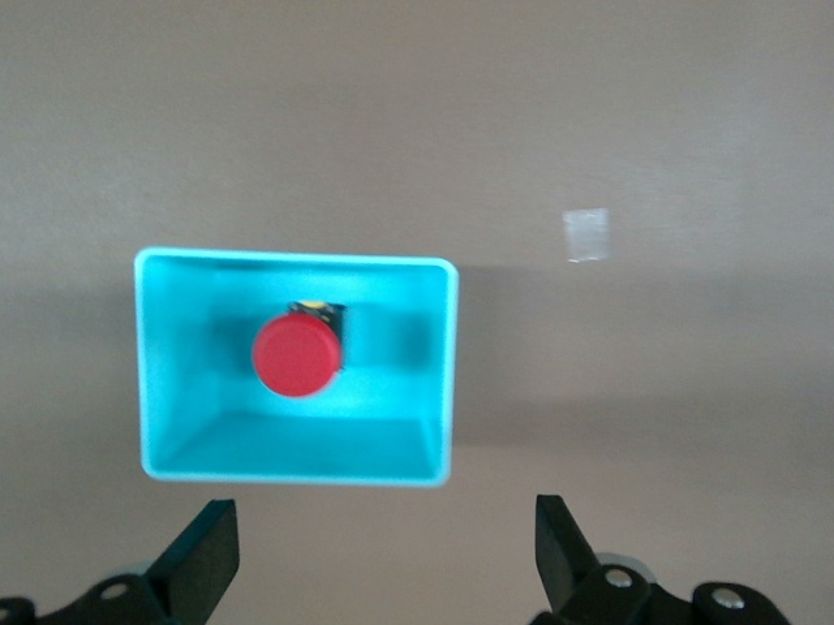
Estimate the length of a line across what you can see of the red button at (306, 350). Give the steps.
Actual size ≈ 4.1 cm
Edge pixels: (253, 347), (342, 352)
Apparent size = √((342 − 253)² + (352 − 347)²) = 89 px
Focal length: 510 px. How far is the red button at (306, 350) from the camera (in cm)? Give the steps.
Distance from the camera = focal length × actual size / apparent size = 510 × 4.1 / 89 = 23.5 cm
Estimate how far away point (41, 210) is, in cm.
29.2
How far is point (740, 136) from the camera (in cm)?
29.3
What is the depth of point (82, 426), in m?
0.311
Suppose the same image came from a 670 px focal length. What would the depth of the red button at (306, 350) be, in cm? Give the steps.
Distance from the camera = focal length × actual size / apparent size = 670 × 4.1 / 89 = 30.9 cm
